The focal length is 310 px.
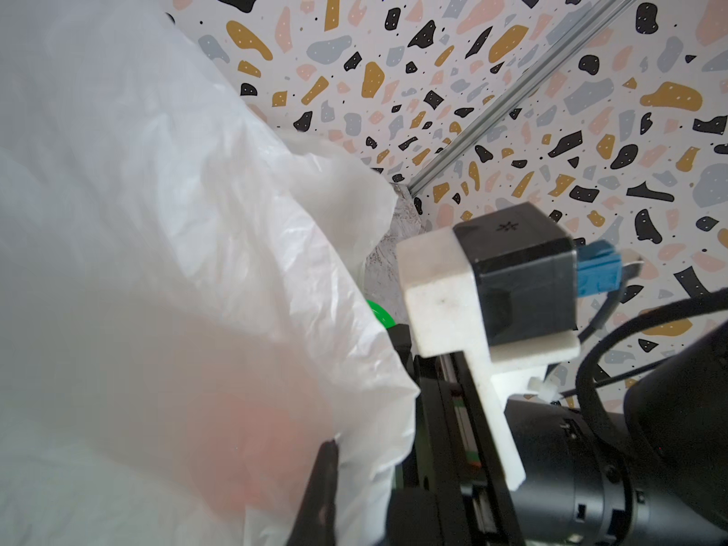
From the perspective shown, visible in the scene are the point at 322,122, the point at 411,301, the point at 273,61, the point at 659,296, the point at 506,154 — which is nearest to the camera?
the point at 411,301

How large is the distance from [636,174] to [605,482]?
64.8 cm

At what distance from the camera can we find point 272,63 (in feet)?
1.341

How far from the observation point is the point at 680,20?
539 mm

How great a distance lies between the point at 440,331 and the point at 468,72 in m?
0.626

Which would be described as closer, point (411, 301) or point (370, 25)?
point (411, 301)

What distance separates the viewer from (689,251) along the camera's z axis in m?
0.551

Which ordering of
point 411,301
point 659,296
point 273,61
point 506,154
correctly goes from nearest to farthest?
point 411,301, point 273,61, point 659,296, point 506,154

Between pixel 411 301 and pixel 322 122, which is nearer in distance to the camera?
pixel 411 301

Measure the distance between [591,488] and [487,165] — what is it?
2.382 ft

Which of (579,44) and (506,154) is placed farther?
(506,154)

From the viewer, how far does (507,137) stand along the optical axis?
71.6cm

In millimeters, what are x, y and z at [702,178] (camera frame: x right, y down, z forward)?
(537, -141, 535)

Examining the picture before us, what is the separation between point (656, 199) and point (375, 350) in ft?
2.311

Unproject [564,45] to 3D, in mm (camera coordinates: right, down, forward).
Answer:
(368, -394, 611)

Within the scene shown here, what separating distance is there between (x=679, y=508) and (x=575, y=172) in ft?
2.171

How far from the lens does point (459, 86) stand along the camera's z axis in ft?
1.984

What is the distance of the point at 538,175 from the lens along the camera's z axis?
26.95 inches

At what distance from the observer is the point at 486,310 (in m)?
0.084

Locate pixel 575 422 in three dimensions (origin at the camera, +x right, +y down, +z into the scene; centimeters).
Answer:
(9.3, 6.2, 14.0)

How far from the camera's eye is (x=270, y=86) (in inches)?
17.17

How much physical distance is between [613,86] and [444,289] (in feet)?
2.403

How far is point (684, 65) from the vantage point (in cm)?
53.9
